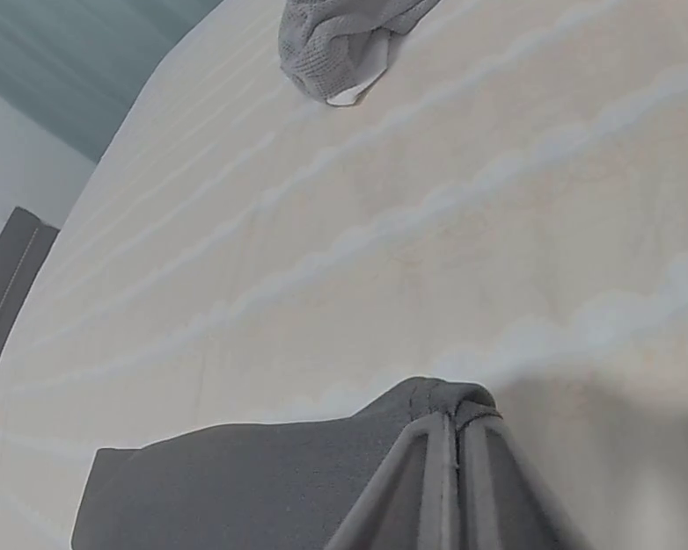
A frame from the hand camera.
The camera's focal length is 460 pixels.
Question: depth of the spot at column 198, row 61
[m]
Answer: 0.853 meters

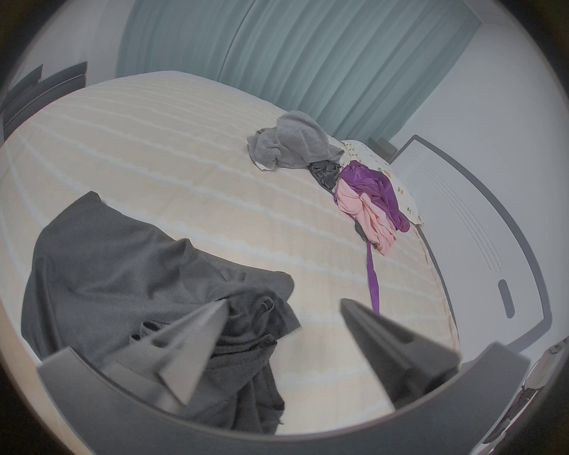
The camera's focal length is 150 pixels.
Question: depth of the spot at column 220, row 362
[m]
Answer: 0.098 meters

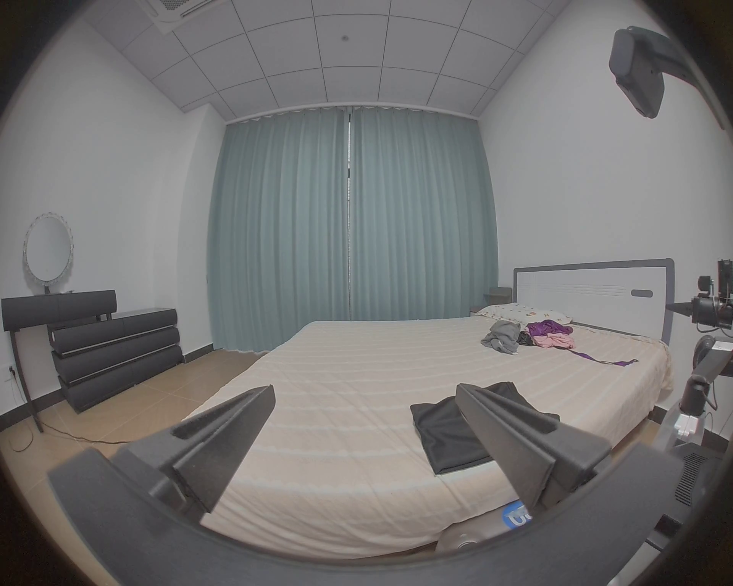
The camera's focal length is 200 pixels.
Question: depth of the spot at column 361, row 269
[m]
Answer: 1.947 meters

